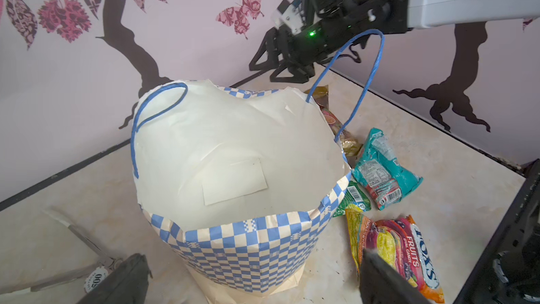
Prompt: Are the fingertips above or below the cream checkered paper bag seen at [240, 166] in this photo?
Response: Below.

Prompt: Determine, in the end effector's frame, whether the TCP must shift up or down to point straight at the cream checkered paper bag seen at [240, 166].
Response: Down.

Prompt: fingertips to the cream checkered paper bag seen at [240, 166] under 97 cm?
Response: Yes.

